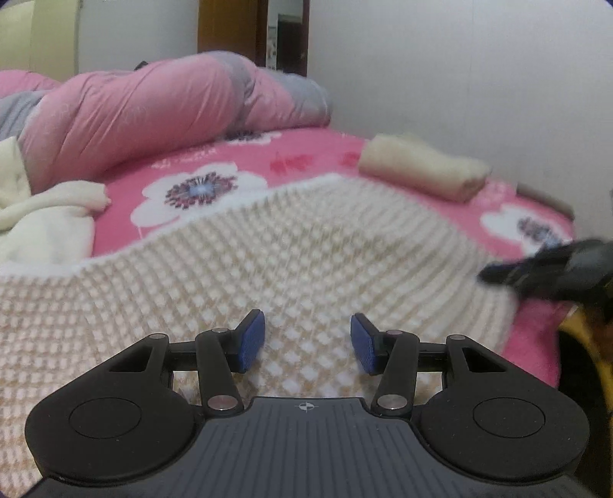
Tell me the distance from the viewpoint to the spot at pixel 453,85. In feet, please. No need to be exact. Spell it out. Four feet
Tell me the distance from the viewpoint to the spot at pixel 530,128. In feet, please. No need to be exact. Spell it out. Three feet
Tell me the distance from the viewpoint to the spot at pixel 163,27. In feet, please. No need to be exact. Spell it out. Five feet
